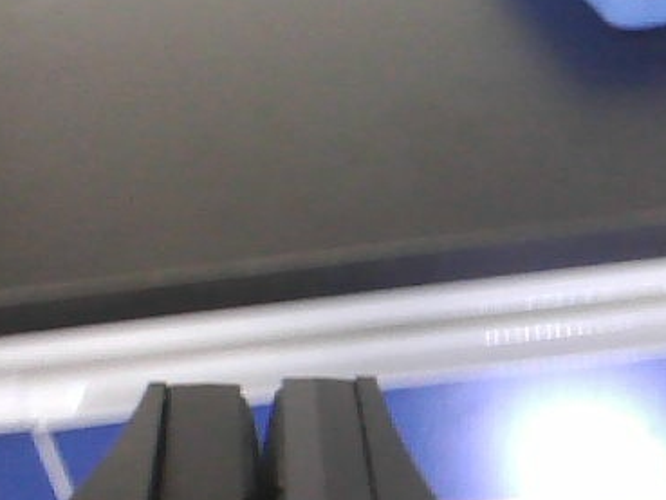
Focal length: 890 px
<question>Determine the distance from the surface at 138,277 to the surface at 589,55.</question>
<answer>253mm</answer>
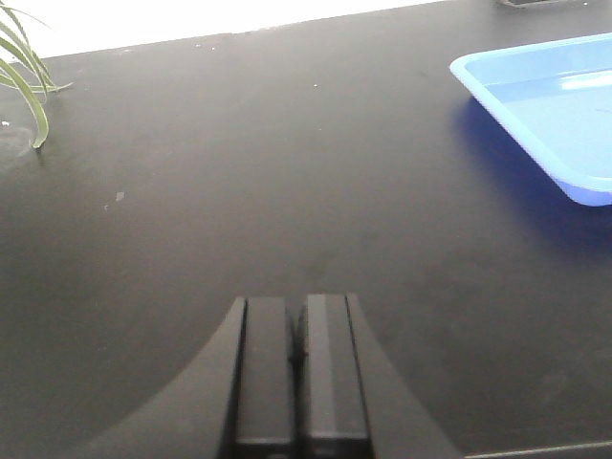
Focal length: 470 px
<question>Determine the distance from the surface at 467,307 to the surface at 34,293.</question>
<answer>283mm</answer>
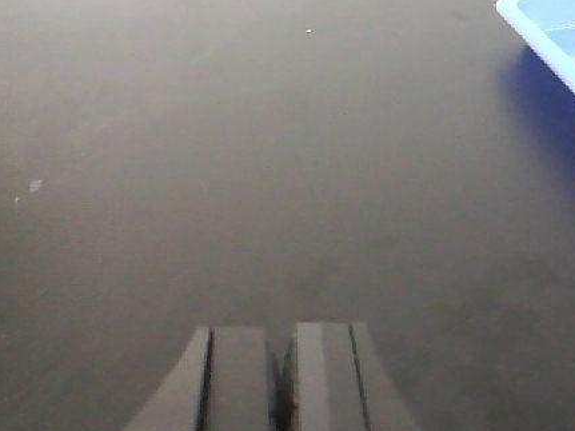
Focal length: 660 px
<question>Determine the distance from the surface at 478,159 to the surface at 40,11.</question>
<answer>527mm</answer>
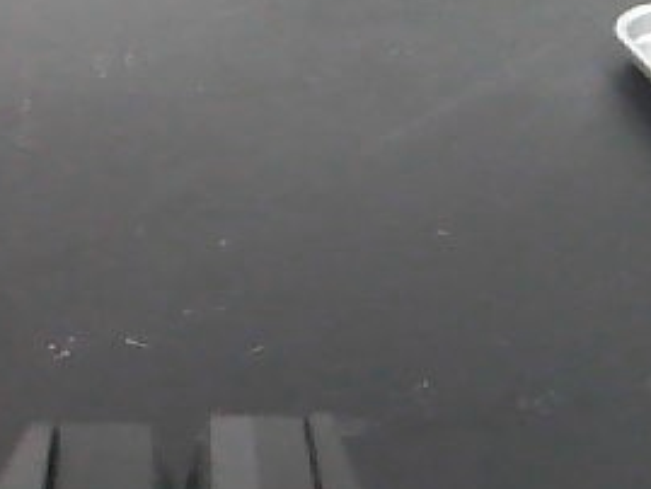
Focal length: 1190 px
<question>Determine the distance from the surface at 6,114 to the surface at 39,446.</question>
<answer>332mm</answer>
